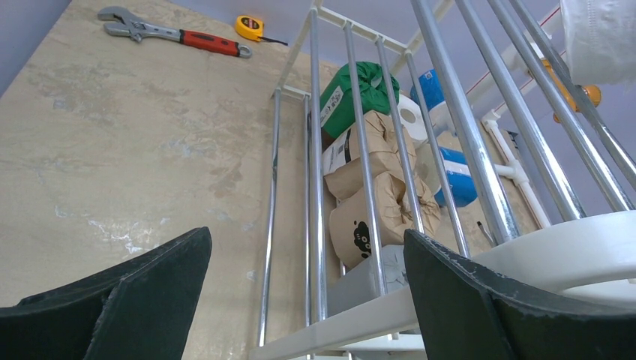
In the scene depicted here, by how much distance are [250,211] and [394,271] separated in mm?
227

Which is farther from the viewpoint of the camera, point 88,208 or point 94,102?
point 94,102

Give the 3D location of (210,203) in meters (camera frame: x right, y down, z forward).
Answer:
(-0.156, 0.031, 0.451)

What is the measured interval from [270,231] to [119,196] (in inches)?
7.79

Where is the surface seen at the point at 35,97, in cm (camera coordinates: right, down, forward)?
(-37.6, -11.0, 42.0)

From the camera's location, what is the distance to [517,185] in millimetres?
834

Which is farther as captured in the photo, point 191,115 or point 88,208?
point 191,115

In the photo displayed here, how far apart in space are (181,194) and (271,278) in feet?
0.55

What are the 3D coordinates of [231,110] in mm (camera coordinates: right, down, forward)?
(-156, -121, 554)

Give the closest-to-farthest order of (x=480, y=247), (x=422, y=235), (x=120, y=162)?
(x=422, y=235) < (x=120, y=162) < (x=480, y=247)

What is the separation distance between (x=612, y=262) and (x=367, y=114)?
41.0 centimetres

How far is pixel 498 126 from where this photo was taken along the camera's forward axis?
0.92 m

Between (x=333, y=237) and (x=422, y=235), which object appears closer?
(x=422, y=235)

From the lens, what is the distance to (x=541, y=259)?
0.334 ft

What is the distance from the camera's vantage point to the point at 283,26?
0.71 metres

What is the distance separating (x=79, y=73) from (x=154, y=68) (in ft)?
0.34

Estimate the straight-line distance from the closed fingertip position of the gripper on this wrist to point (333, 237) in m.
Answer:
0.32

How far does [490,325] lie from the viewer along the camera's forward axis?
72 mm

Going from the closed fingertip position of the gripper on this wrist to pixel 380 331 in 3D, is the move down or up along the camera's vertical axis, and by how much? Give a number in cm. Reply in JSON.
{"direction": "down", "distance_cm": 5.8}

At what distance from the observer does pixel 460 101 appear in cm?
18.2

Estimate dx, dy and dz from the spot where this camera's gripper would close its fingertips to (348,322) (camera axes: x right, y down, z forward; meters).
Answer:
(0.024, 0.066, 0.058)

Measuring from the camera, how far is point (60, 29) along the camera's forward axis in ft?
1.60

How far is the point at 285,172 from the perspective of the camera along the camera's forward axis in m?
0.54

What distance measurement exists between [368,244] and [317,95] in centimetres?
19.7

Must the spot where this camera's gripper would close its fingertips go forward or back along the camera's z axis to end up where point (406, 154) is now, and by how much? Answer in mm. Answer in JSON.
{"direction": "forward", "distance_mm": 232}

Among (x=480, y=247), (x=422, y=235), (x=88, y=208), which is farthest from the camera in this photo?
(x=480, y=247)

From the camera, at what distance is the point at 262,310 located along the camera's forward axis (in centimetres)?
40.6
